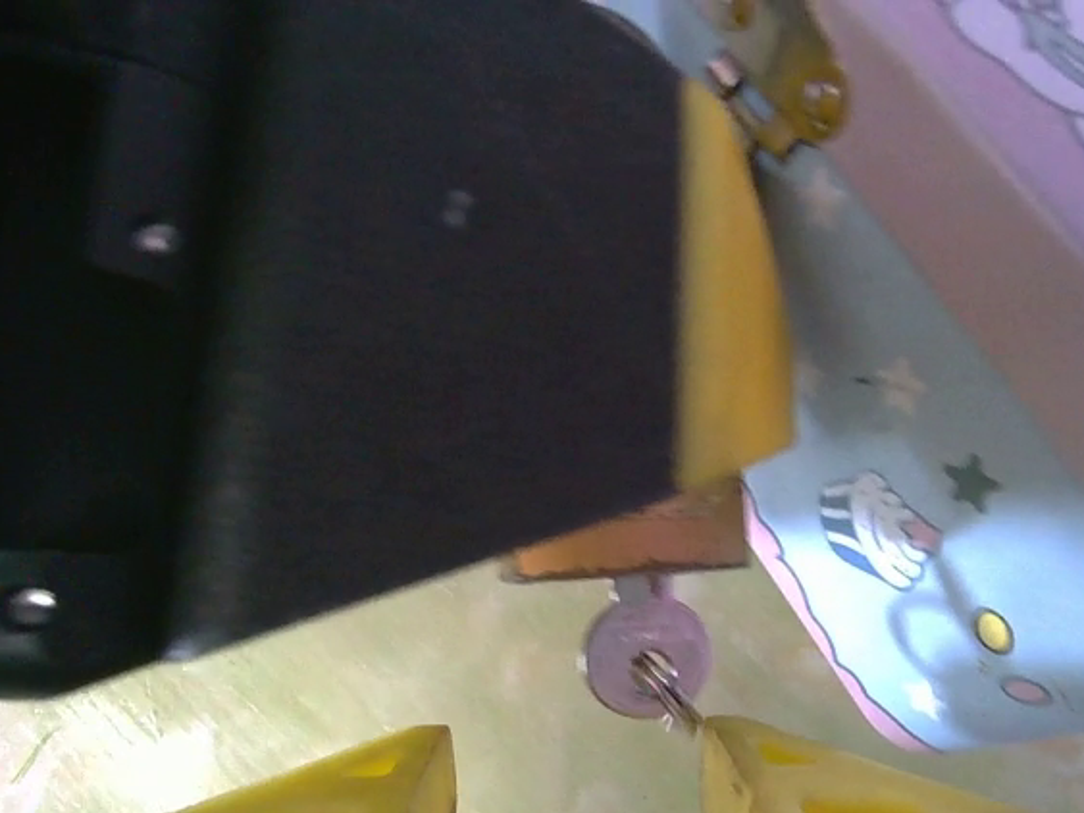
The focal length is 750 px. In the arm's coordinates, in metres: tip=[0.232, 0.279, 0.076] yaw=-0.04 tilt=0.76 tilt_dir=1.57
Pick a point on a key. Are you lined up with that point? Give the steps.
Key: at (644, 654)
Going straight down, the gripper lands at: (588, 742)
Error right in the picture ≈ 0.009 m
Error up in the picture ≈ 0.012 m
Picture right, in the arm's axes = (cos(yaw), sin(yaw)) = (cos(-0.04), sin(-0.04)) = (0.999, -0.040)
Picture up, in the arm's axes = (-sin(yaw), cos(yaw)) = (0.040, 0.999)
Move = error right · picture right + error up · picture up = 0.009 · (0.999, -0.040) + 0.012 · (0.040, 0.999) = (0.009, 0.012) m
New position = tip + move = (0.232, 0.279) + (0.009, 0.012) = (0.241, 0.291) m
Distance to move = √(0.009² + 0.012²) = 0.015 m
Lined up (within 0.02 m)? 0.015 < 0.02, so yes
